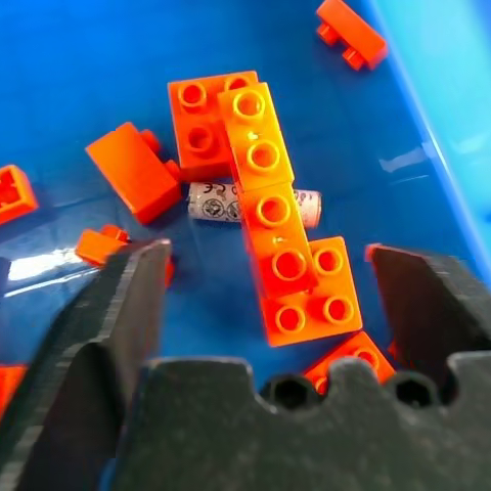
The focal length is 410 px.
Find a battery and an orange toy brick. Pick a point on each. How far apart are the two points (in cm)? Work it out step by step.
Battery: pixel (211, 199), depth ≈ 13.9 cm
Orange toy brick: pixel (145, 183), depth ≈ 13.6 cm
Offset in the image plane ≈ 2.3 cm
Depth offset = 13.9 - 13.6 = 0.3 cm
Distance = √(offset in the image plane² + depth offset²) = √(2.3² + 0.3²) = 2.3 cm
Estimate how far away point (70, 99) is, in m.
0.16
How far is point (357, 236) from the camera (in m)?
0.15
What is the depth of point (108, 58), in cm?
16.5
